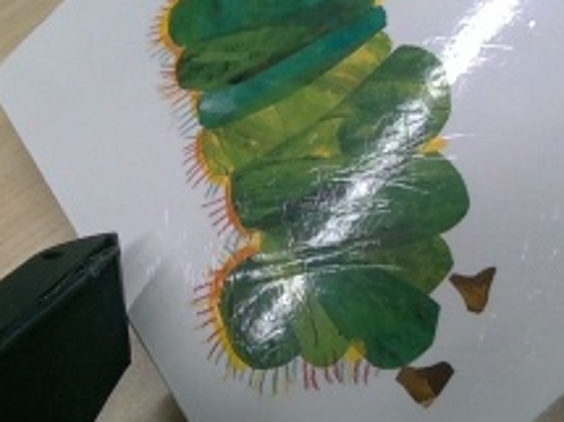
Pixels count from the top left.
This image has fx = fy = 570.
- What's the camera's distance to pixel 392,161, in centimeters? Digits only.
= 8.3
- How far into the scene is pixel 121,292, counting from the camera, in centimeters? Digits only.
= 8.8
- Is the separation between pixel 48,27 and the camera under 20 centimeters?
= yep
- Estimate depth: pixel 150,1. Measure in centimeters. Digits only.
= 11.3
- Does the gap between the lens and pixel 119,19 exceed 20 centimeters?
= nope
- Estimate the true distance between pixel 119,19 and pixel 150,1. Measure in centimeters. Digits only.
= 0.7
